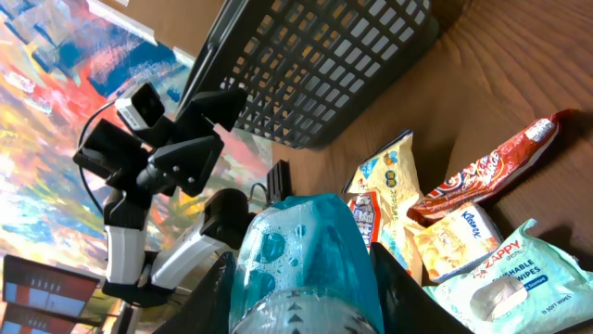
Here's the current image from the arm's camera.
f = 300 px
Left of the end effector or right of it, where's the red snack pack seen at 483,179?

right

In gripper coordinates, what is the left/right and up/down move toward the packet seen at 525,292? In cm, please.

right by 17 centimeters, then down by 11 centimeters

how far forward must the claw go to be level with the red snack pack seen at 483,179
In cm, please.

19 centimeters

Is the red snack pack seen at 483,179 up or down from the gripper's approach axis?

down

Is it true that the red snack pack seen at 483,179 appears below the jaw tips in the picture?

no

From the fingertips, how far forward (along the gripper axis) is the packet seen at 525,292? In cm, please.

9 centimeters

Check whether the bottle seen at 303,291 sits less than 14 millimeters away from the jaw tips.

no

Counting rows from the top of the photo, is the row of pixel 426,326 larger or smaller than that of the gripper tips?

larger

